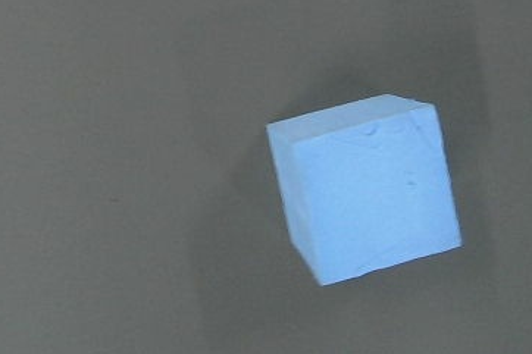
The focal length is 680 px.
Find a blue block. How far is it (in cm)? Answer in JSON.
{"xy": [363, 178], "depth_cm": 27.0}
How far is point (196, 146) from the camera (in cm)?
32.3
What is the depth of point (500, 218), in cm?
34.4
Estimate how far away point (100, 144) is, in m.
0.32
